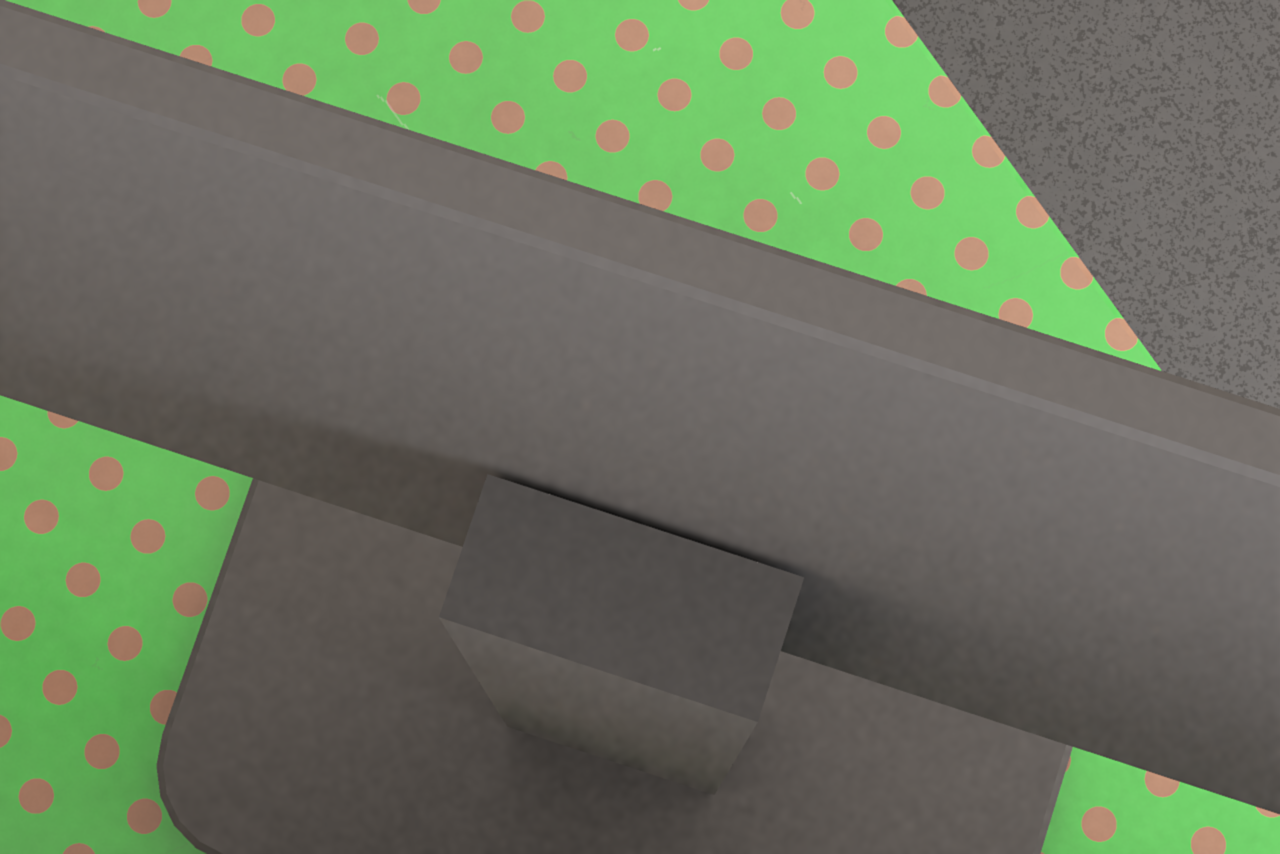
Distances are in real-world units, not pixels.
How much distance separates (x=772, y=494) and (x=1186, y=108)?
1.141 metres

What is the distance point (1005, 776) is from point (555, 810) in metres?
0.114

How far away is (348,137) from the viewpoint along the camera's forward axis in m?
0.320

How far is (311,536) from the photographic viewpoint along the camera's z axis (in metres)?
0.768

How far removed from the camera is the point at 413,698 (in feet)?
2.498

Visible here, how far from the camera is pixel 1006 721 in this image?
62.4cm

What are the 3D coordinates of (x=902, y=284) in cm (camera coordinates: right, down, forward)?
(6.9, -3.7, 78.9)

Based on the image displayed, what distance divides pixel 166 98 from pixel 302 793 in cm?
45.6

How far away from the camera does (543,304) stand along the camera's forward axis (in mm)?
348

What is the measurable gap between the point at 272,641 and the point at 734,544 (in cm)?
29.2

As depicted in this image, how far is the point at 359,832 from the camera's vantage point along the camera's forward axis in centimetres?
75.6

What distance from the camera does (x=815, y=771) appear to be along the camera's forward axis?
759mm

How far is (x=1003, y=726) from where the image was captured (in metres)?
0.760

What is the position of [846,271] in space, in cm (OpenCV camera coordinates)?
(2.2, -1.6, 31.9)

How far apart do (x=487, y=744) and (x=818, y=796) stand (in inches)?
3.32

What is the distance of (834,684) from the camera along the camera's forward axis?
0.762 m

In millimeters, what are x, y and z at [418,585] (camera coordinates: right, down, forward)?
(-56, 40, 766)
